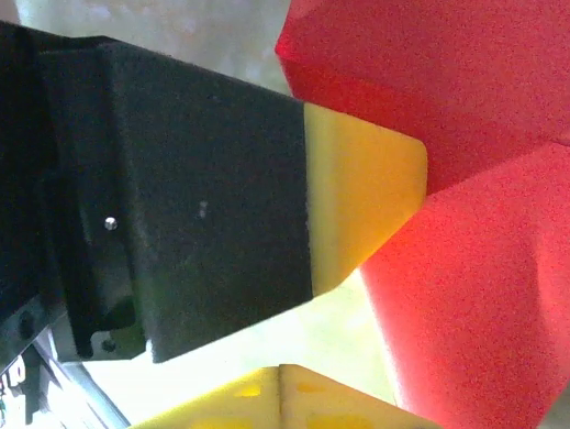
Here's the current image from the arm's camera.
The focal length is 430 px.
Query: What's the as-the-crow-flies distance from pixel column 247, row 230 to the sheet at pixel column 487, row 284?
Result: The estimated distance from the sheet at pixel column 487, row 284 to pixel column 247, row 230 is 5.9 cm.
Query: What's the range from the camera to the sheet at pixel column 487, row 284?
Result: From the viewpoint of this photo, the sheet at pixel column 487, row 284 is 9.9 cm away.
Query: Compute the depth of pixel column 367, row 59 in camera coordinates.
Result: In camera coordinates, pixel column 367, row 59 has a depth of 11.0 cm.
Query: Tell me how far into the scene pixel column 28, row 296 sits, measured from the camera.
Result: The camera's distance to pixel column 28, row 296 comes out to 7.7 cm.
